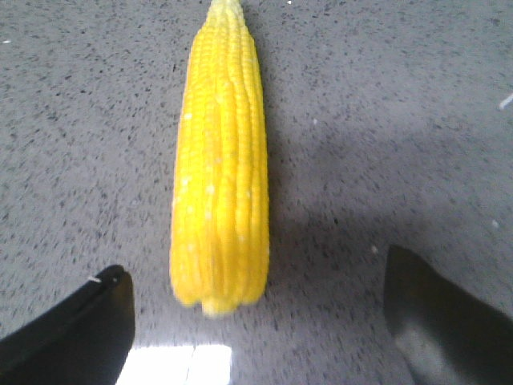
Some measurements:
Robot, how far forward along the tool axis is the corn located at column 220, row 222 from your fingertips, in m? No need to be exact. 0.07 m
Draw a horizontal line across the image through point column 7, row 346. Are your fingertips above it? yes
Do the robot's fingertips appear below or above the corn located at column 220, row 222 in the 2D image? below
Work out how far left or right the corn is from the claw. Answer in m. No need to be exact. 0.02 m left
